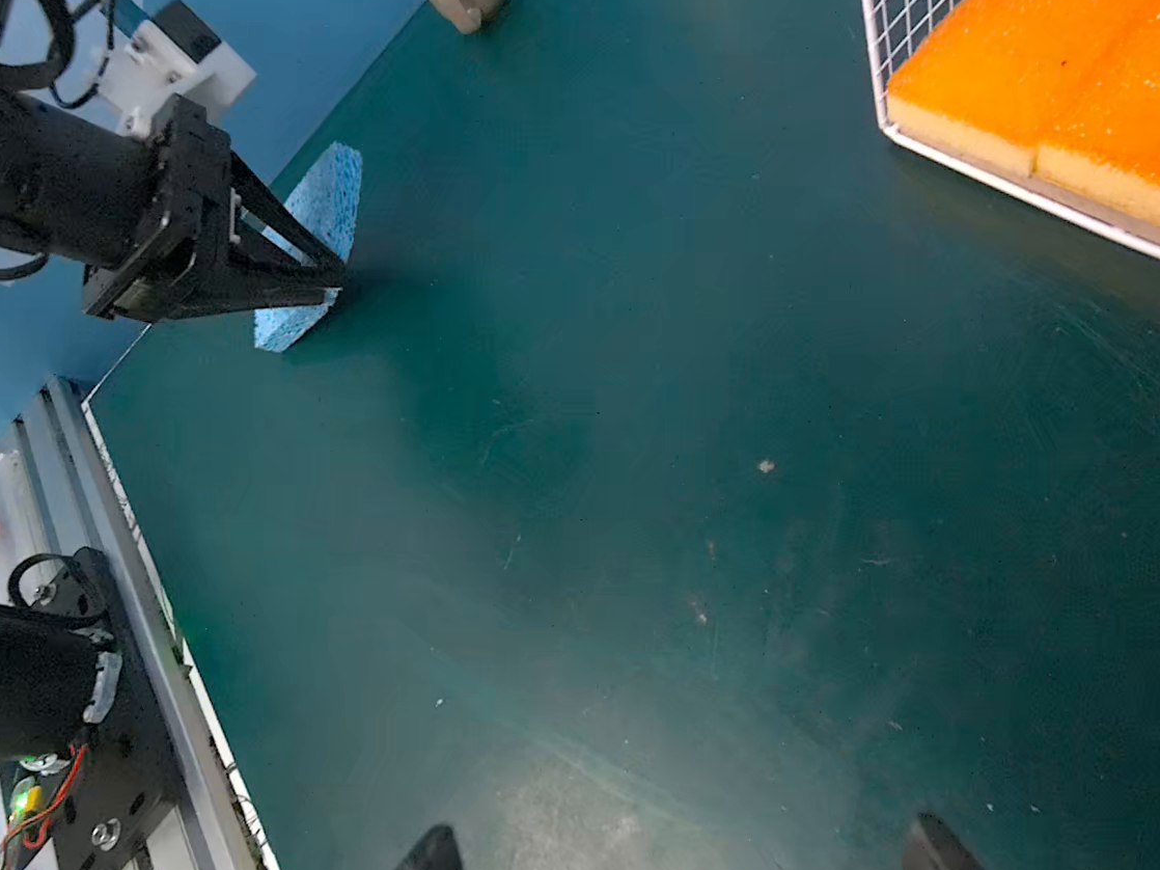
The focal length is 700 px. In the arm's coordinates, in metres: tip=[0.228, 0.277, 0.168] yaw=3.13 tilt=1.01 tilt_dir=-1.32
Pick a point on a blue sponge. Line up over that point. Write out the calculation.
Blue sponge: pixel (326, 195)
Where the gripper would land: (847, 857)
Gap right in the picture ≈ -0.261 m
Gap up in the picture ≈ 0.335 m
Picture right, in the arm's axes = (cos(yaw), sin(yaw)) = (cos(3.13), sin(3.13)) = (-1.000, 0.012)
Picture up, in the arm's axes = (-sin(yaw), cos(yaw)) = (-0.012, -1.000)
Move = gap right × picture right + gap up × picture up = -0.261 × (-1.000, 0.012) + 0.335 × (-0.012, -1.000) = (0.257, -0.338) m
Target = tip + move = (0.228, 0.277) + (0.257, -0.338) = (0.485, -0.061) m
Length of the move = √(0.257² + (-0.338)²) = 0.425 m
Lined up before the move (within 0.02 m)? 0.425 ≥ 0.02, so no
